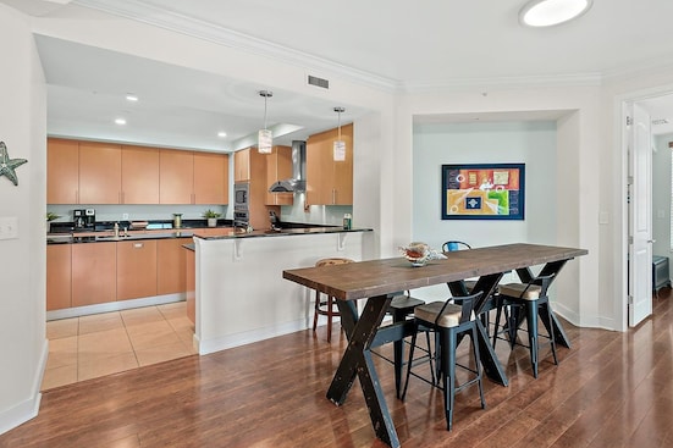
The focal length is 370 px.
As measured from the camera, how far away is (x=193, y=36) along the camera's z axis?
110 inches

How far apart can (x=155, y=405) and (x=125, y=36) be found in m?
2.45

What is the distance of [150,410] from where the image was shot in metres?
2.44

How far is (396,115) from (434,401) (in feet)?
9.55

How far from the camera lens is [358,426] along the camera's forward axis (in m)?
2.21

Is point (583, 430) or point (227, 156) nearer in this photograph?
point (583, 430)

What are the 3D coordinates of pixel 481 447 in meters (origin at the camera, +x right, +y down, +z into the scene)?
(0.78, 1.19, 2.00)

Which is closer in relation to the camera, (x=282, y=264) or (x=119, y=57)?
(x=119, y=57)

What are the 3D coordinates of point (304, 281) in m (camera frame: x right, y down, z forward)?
(-0.18, 0.33, 2.16)

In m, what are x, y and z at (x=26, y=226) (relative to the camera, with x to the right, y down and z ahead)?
(-1.85, 0.01, 2.31)

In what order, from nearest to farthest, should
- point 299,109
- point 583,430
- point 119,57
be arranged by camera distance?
point 583,430
point 119,57
point 299,109

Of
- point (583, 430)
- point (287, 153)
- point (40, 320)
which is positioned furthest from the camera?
point (287, 153)

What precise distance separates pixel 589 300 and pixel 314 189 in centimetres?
347

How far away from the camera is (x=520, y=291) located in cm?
293

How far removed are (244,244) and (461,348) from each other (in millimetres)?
2176

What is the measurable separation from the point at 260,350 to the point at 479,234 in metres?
2.91

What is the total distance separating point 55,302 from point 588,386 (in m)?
5.29

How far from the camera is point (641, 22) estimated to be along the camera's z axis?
263cm

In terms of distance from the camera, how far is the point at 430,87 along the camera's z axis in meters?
4.02

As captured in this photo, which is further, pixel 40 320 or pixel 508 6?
pixel 40 320

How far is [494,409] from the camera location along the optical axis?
2.35m

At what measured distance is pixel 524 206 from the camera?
14.6 ft

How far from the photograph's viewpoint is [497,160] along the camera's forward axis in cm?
449
